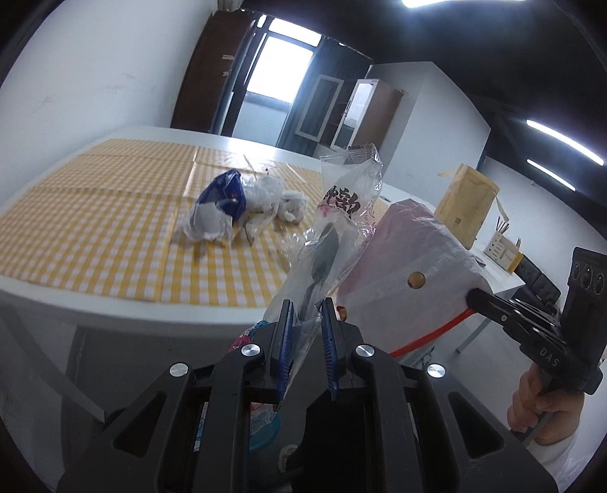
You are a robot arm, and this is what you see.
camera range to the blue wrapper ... 34.5 cm.
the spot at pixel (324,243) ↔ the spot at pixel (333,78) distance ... 341.3 cm.
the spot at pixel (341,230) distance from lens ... 13.6 cm.
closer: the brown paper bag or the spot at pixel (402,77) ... The brown paper bag.
